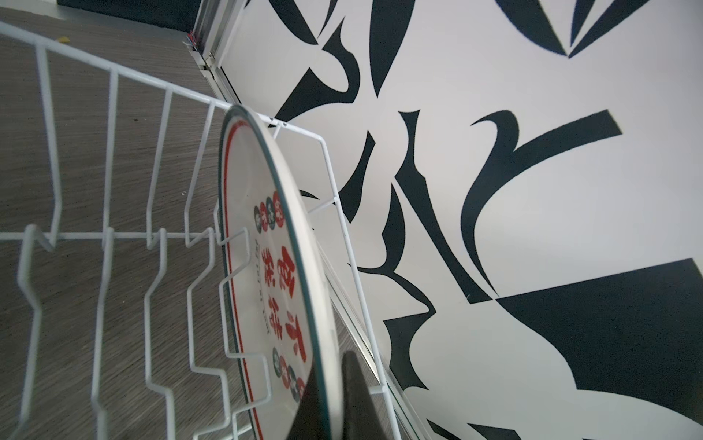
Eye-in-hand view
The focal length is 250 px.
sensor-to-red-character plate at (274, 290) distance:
15 cm
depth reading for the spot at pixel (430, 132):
25 cm
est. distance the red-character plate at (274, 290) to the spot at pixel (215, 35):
37 cm
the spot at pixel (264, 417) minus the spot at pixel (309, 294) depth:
10 cm
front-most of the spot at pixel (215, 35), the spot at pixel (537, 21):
The spot at pixel (537, 21)
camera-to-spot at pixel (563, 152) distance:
20 cm
